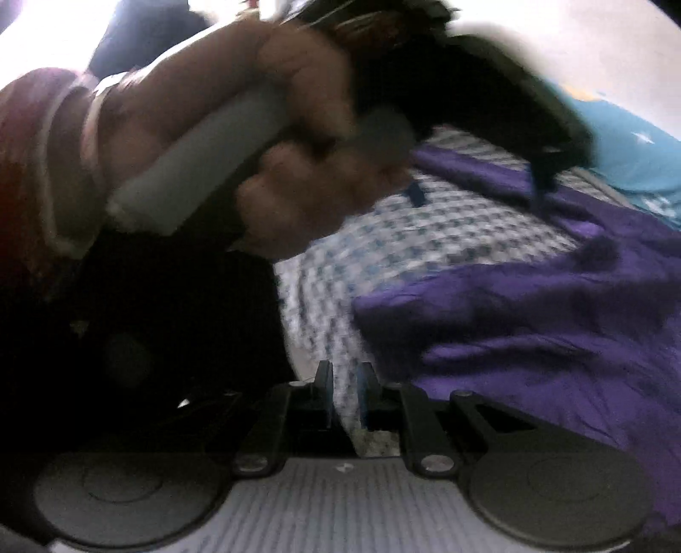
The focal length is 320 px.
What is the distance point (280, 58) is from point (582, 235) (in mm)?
342

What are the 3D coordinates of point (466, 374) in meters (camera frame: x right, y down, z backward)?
(0.073, 0.046, -0.174)

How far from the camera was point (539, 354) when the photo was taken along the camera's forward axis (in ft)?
0.549

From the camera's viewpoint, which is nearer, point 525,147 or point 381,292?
point 525,147

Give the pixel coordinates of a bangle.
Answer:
[91, 136]

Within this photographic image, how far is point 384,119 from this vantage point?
0.108m

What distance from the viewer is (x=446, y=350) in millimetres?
182

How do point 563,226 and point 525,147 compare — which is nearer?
point 525,147

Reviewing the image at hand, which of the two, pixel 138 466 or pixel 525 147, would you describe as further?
pixel 525 147

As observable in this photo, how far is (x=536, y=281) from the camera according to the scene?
0.635ft

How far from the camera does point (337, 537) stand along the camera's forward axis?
38 millimetres

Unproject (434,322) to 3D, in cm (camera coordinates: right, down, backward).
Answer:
(5.8, 1.7, -19.5)

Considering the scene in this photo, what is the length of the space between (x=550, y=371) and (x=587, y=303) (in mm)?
75

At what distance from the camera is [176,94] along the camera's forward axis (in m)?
0.078

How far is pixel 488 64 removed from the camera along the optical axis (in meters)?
0.088

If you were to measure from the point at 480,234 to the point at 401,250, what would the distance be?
89 mm

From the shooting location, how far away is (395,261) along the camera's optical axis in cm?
25.2

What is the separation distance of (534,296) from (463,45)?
6.32 inches
